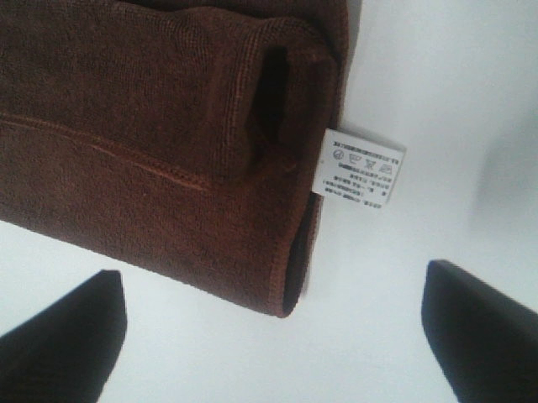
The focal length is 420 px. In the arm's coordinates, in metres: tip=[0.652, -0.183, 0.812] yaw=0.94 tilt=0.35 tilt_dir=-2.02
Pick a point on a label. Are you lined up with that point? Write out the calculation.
Label: pixel (357, 170)
Going straight down, the gripper lands at: (312, 213)
Error right in the picture ≈ 0.015 m
Error up in the picture ≈ 0.020 m
Picture right, in the arm's axes = (cos(yaw), sin(yaw)) = (cos(0.94), sin(0.94)) = (0.590, 0.808)
Picture up, in the arm's axes = (-sin(yaw), cos(yaw)) = (-0.808, 0.590)
Move = error right × picture right + error up × picture up = 0.015 × (0.590, 0.808) + 0.020 × (-0.808, 0.590) = (-0.007, 0.024) m
Goal = tip + move = (0.652, -0.183) + (-0.007, 0.024) = (0.645, -0.159) m
Distance to move = √((-0.007)² + 0.024²) = 0.025 m
Lined up (within 0.02 m)? 0.025 ≥ 0.02, so no
